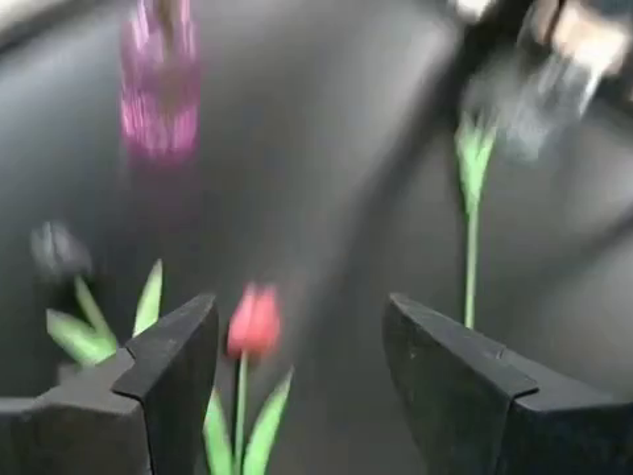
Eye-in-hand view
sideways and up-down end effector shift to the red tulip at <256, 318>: 18 mm left, 97 mm down
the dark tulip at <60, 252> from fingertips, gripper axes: 148 mm left, 49 mm down, 166 mm forward
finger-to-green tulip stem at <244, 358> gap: 209 mm
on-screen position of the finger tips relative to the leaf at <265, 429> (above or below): above
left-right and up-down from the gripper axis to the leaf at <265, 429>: 11 mm left, 165 mm down
